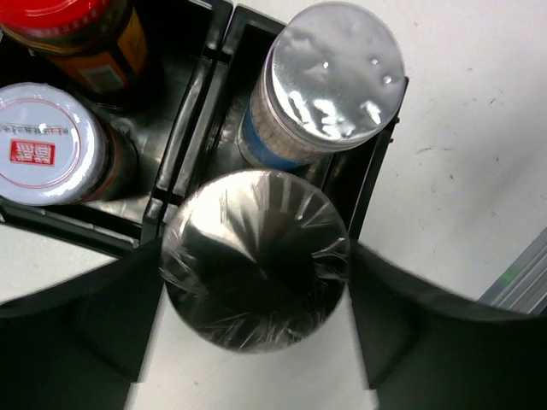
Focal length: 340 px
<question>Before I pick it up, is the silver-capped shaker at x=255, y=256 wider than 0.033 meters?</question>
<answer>yes</answer>
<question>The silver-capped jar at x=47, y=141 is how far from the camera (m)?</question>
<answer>0.167 meters</answer>
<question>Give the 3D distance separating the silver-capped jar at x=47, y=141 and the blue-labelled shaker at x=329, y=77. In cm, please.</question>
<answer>14.1 centimeters</answer>
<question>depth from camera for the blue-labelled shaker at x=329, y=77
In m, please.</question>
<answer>0.132 meters</answer>
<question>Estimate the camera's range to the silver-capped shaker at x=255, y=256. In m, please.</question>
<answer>0.116 meters</answer>
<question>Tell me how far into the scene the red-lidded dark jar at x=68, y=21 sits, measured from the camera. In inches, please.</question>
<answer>5.3 inches</answer>
